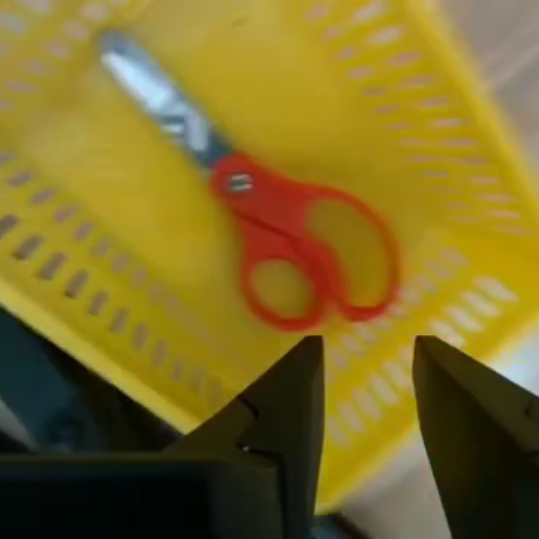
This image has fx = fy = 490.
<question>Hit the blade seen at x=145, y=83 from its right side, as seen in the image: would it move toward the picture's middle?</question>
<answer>no</answer>
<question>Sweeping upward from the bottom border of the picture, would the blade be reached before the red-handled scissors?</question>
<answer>no</answer>
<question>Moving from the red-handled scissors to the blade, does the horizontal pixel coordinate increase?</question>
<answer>no</answer>
